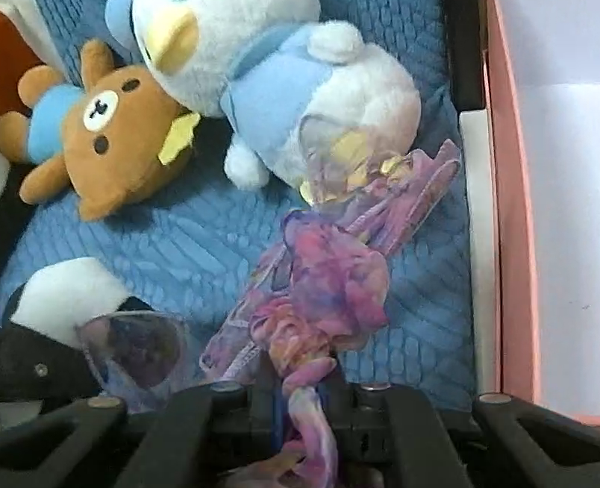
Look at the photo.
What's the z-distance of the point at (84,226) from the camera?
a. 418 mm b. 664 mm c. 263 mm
a
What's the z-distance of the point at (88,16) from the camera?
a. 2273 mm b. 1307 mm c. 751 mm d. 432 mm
d
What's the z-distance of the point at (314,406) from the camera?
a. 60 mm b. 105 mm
b
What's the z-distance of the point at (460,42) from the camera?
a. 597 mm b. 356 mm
b
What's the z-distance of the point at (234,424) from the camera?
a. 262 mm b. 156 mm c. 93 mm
c
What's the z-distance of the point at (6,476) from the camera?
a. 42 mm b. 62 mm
b
